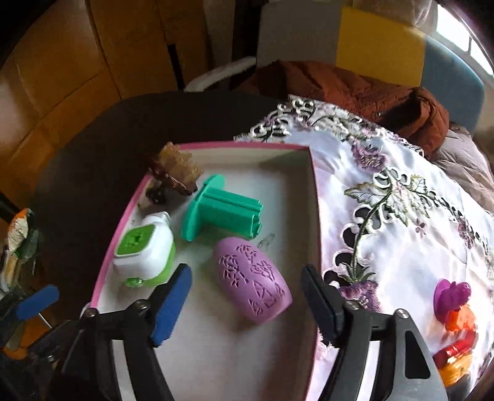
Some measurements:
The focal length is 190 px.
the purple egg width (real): 40 mm
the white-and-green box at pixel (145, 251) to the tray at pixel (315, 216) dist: 135 mm
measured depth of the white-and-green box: 121 mm
